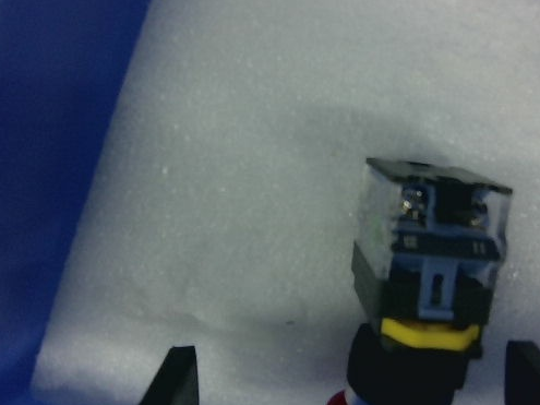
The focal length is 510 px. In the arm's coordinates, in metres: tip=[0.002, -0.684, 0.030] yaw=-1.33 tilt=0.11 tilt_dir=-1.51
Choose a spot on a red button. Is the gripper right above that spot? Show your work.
Red button: pixel (431, 240)
Going straight down, the gripper lands at: (347, 357)
Error right in the image: about 0.014 m
Error up in the image: about 0.047 m
Image right, in the arm's axes = (cos(yaw), sin(yaw)) = (cos(-1.33), sin(-1.33)) = (0.238, -0.971)
Image up, in the arm's axes = (-sin(yaw), cos(yaw)) = (0.971, 0.238)
Move = error right * image right + error up * image up = 0.014 * (0.238, -0.971) + 0.047 * (0.971, 0.238) = (0.049, -0.002) m
New position = tip + move = (0.002, -0.684) + (0.049, -0.002) = (0.051, -0.686) m
Length of the move = sqrt(0.049^2 + (-0.002)^2) = 0.049 m
Lined up (within 0.02 m)? 0.049 >= 0.02, so no
